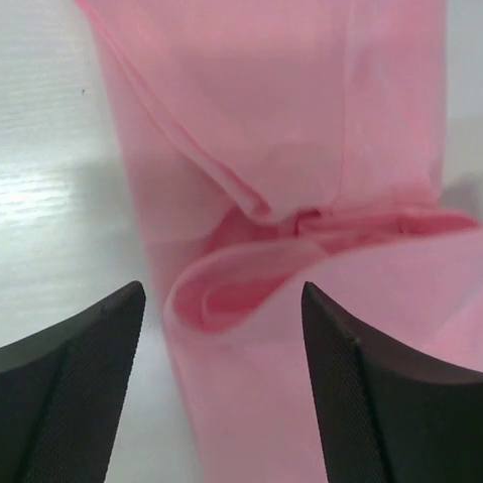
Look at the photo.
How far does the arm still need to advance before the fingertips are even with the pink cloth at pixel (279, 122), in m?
approx. 0.099 m
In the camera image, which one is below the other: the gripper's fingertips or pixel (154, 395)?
pixel (154, 395)
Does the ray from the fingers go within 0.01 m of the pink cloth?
no
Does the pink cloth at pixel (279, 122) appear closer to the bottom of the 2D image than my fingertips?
no
